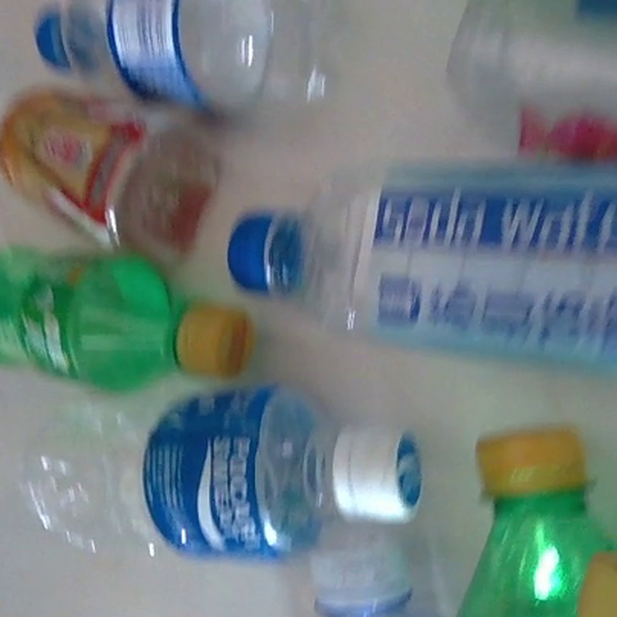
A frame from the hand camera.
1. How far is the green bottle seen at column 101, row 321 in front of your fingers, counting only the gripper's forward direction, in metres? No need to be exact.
0.15 m
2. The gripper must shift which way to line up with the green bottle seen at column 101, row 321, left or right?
left
